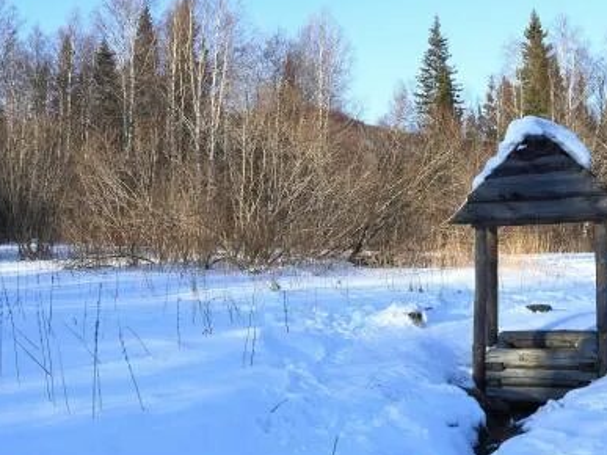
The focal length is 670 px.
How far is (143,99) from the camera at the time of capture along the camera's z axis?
28.9m

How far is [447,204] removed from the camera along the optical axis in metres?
19.5

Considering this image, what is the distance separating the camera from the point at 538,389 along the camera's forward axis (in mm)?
6512

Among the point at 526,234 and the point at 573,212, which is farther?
the point at 526,234

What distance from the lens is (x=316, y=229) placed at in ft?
52.2

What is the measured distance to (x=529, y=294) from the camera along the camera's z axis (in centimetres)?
1044

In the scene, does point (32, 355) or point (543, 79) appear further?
point (543, 79)

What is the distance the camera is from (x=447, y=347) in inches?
292

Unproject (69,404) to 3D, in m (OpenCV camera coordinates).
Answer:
(-1.55, 1.16, 4.50)

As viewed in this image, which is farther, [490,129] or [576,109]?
[490,129]

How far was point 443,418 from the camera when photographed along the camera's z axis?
17.8 ft

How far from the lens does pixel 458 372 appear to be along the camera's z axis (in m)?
6.97

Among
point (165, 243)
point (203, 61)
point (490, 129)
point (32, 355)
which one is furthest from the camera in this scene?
point (490, 129)

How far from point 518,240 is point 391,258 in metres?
3.80

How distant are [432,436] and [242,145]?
1260 cm

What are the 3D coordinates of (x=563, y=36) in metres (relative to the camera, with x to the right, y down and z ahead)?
(12.87, -9.43, 33.22)

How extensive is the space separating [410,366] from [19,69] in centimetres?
3449

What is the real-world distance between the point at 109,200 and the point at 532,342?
11.1m

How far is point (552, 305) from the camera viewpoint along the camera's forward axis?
957 centimetres

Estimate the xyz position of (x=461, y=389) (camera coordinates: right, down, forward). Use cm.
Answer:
(144, 148, 630)

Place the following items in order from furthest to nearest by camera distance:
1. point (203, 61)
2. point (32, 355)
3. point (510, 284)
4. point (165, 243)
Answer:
point (203, 61) > point (165, 243) > point (510, 284) > point (32, 355)

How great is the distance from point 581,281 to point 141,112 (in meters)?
22.5

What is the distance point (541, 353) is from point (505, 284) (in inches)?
203
